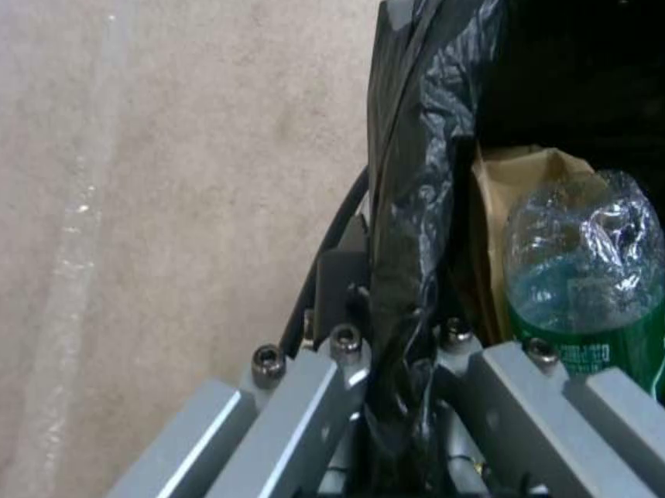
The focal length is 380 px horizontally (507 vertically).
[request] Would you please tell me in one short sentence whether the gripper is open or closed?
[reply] The gripper looks partly open, with black plastic between its fingers.
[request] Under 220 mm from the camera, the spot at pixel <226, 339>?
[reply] No.
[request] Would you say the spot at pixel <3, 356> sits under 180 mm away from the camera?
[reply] No.
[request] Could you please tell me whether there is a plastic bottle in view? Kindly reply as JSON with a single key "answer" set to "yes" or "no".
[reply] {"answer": "yes"}
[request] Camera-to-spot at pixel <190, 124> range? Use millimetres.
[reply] 534
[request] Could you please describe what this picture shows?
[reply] A gripper with grey metal fingers is positioned at the edge of a black plastic bag, which holds a clear and green plastic bottle and a brown paper item, above a beige floor.
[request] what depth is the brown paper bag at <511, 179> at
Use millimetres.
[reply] 201
